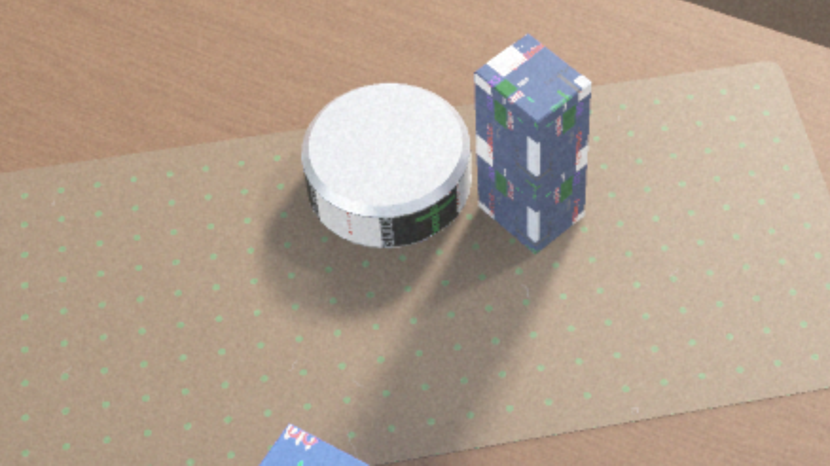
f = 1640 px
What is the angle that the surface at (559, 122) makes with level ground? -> about 90°
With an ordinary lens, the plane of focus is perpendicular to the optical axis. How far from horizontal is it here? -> about 35°
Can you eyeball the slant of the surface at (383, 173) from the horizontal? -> about 0°
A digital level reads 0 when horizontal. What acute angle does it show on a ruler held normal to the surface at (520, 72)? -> about 90°
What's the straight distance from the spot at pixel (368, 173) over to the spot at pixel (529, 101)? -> about 0.11 metres
